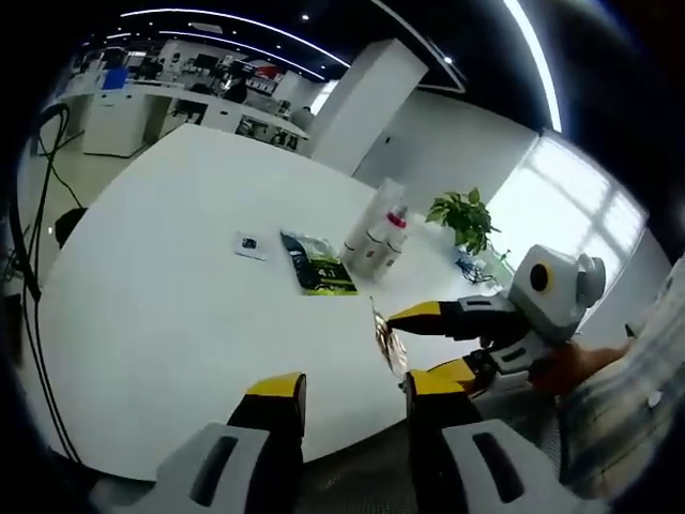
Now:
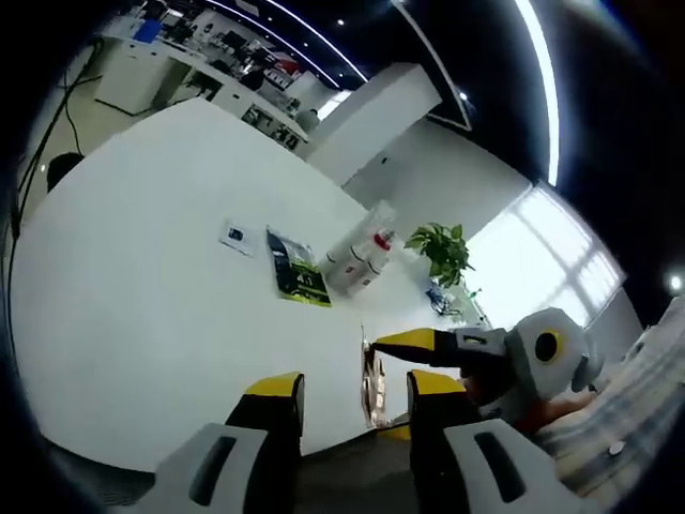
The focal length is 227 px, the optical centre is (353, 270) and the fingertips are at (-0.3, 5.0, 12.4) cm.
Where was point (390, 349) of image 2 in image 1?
[404, 324]
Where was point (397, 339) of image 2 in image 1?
[407, 314]
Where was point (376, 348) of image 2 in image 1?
[392, 326]
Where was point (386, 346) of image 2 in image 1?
[400, 320]
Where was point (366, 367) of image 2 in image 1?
[387, 347]
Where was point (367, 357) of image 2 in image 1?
[386, 337]
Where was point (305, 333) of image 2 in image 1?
[334, 325]
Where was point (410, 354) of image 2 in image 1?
[424, 327]
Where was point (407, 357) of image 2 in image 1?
[421, 330]
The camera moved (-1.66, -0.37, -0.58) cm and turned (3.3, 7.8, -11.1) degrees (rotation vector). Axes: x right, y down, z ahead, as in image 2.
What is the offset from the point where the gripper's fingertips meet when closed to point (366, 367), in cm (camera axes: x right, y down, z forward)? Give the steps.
Match in image 1: (387, 347)
Lens distortion: small
With the camera's turn undone = (387, 347) rotated by (-3.3, -7.8, 11.1) degrees = (340, 363)
Disparity in x = 340 - 366 = -26 px
Pixels from centre = 340 - 353 = -13 px
Depth = (focal length * move right - pixels from centre * move ahead) / disparity = (227 * (-1.66) - (-13) * (-0.58)) / (-26) = (-376.82 - 7.54) / (-26) = -384.36 / (-26) = 14.8 cm
Right of the camera: about 0.9 cm
Down from the camera: about 6.8 cm
Offset = (right, down, depth) - fingertips = (0.9, 6.8, 14.8) - (-0.3, 5.0, 12.4) = (1.2, 1.8, 2.4) cm
Would closing now pinch that exact spot? no
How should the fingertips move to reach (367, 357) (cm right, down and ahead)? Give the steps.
Match in image 1: (386, 337)
Lens distortion: small
With the camera's turn undone = (386, 337) rotated by (-3.3, -7.8, 11.1) degrees = (340, 353)
Disparity in x = 340 - 367 = -27 px
Pixels from centre = 340 - 353 = -13 px
Depth = (focal length * move right - pixels from centre * move ahead) / disparity = (227 * (-1.66) - (-13) * (-0.58)) / (-27) = (-376.82 - 7.54) / (-27) = -384.36 / (-27) = 14.2 cm
Right of the camera: about 1.0 cm
Down from the camera: about 5.7 cm
Offset = (right, down, depth) - fingertips = (1.0, 5.7, 14.2) - (-0.3, 5.0, 12.4) = (1.3, 0.7, 1.8) cm
Would closing now pinch that exact spot? no
